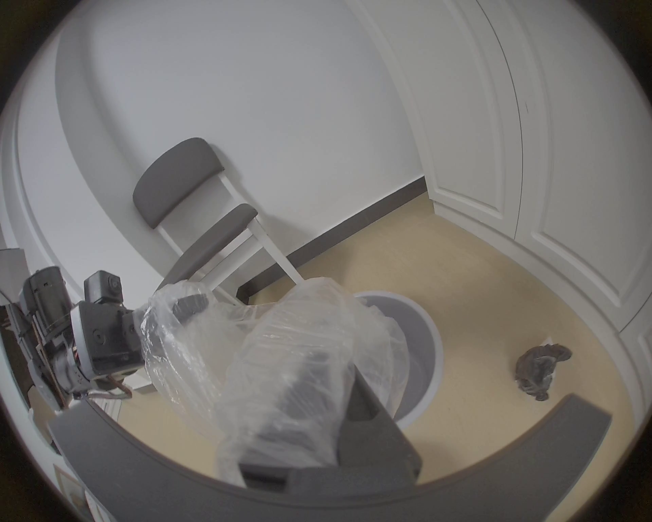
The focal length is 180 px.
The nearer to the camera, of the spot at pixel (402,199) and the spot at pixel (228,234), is the spot at pixel (228,234).
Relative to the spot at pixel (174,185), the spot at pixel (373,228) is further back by 36.5 centimeters.
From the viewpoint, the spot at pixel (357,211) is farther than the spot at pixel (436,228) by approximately 21.1 centimeters.
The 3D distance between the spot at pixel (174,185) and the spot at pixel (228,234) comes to 45.3 centimeters.
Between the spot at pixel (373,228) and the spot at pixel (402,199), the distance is 24.2 centimeters.
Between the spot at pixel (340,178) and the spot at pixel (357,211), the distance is 19.0 centimeters.
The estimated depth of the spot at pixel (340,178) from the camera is 75.8 centimeters.
